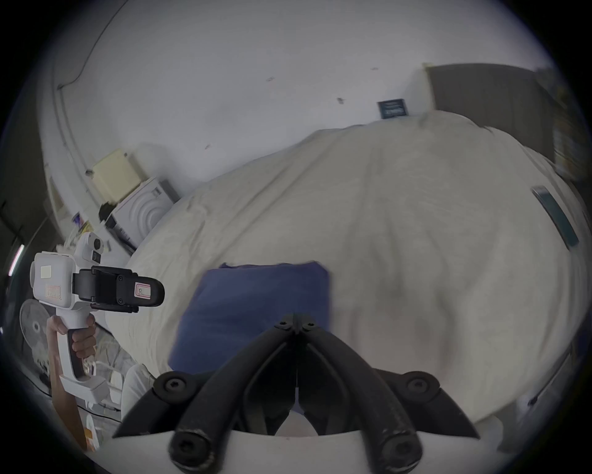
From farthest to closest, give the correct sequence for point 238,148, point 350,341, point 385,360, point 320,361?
point 238,148, point 350,341, point 385,360, point 320,361

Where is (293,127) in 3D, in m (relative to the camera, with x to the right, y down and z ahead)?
(-0.014, -0.693, 0.969)

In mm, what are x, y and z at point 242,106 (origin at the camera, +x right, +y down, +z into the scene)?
(-343, -845, 895)

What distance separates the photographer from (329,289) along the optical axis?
0.725ft

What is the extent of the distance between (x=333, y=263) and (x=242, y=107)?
3.810ft

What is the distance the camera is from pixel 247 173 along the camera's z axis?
32.44 inches

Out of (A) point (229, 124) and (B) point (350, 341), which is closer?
(B) point (350, 341)

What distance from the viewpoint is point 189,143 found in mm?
1091

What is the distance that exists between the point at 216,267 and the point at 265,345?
324 millimetres

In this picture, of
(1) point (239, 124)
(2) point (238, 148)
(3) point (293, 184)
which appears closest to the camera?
(3) point (293, 184)

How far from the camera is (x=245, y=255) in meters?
0.345

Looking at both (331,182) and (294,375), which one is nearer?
(294,375)

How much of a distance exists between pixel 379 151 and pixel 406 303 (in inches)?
17.32

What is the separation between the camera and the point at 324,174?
0.465 m

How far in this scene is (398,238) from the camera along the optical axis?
22.9 centimetres

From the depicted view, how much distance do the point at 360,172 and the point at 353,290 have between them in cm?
30.6

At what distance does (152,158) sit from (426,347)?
6.651 feet

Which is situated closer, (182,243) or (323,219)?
(323,219)

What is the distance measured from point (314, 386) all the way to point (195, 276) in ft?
1.254

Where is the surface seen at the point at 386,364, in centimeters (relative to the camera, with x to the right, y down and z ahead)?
(9.0, 12.7, 13.0)

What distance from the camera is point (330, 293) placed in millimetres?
217

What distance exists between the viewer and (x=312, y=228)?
0.324 meters

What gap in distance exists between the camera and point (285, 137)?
3.353 feet
